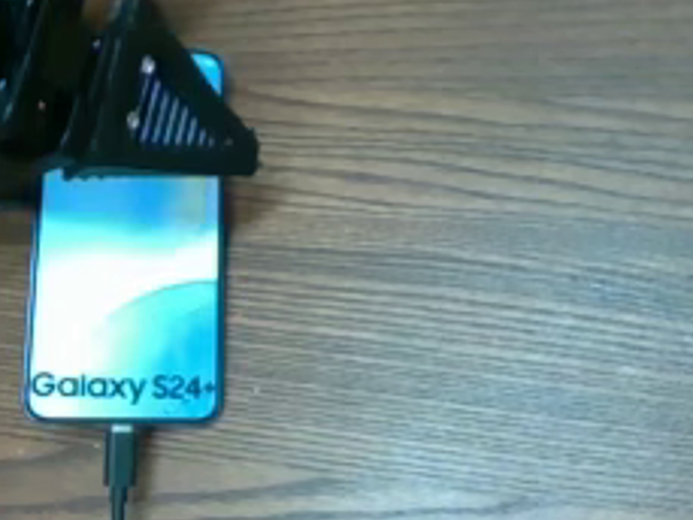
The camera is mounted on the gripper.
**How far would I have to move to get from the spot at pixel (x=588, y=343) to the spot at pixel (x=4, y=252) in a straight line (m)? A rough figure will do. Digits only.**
0.25

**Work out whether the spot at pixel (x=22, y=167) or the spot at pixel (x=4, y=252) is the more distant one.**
spot at pixel (x=4, y=252)

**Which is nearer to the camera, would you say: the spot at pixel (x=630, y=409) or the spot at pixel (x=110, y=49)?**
spot at pixel (x=110, y=49)

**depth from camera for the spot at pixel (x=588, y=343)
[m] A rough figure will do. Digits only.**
0.38

